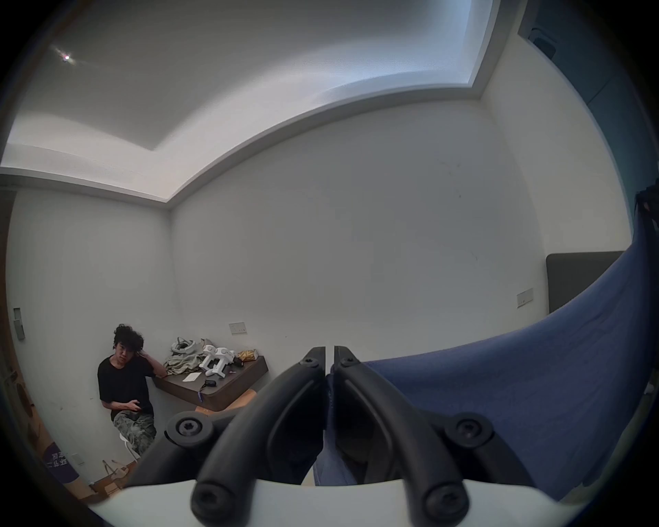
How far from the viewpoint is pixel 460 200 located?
104.2 centimetres

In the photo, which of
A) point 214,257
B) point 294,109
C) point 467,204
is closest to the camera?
point 467,204

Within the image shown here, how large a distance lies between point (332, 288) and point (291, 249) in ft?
1.247

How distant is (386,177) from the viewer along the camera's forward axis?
3.798 ft

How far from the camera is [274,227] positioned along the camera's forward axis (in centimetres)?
134.2

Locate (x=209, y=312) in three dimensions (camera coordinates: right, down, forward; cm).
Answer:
(-109.3, 43.7, 152.3)

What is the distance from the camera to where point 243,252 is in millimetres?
1410

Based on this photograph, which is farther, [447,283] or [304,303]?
[304,303]

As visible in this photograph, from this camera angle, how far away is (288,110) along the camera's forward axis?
1222 millimetres

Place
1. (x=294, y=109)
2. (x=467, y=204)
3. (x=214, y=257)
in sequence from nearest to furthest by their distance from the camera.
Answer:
(x=467, y=204) → (x=294, y=109) → (x=214, y=257)

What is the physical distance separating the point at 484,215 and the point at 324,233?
1.093 metres

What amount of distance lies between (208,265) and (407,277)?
159.2 centimetres

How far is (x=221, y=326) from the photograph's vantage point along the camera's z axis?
1.489 m

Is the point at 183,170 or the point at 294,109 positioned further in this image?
the point at 183,170

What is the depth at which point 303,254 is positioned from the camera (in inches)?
50.73

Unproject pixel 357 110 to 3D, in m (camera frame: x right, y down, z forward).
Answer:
(0.204, -1.139, 1.148)

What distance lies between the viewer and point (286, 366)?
1337mm

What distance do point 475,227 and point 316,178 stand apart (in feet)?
3.690

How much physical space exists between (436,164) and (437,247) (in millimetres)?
570

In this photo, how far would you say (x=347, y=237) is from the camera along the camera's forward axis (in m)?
1.219

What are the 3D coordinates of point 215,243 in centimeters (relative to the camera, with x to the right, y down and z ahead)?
(-98.6, -18.0, 149.0)

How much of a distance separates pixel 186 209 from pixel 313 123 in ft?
4.940

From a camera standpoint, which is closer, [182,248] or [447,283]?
[447,283]
